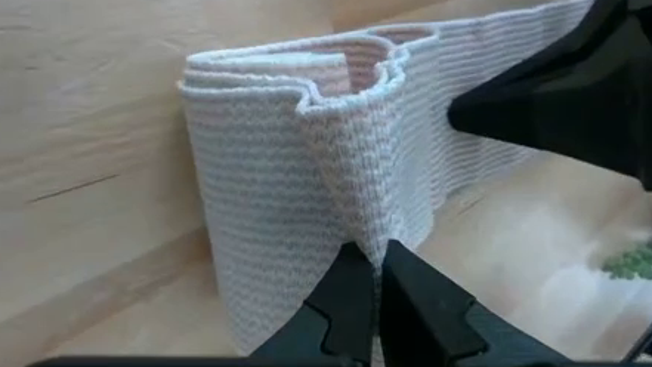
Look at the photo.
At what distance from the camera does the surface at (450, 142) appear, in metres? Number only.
0.206

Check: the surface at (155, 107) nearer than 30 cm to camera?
Yep.

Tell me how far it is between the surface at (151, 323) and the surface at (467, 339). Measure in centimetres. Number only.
11.6

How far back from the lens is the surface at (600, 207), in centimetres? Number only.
31.7

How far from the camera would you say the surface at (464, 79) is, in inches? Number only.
8.0

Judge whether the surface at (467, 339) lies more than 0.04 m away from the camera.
Yep.

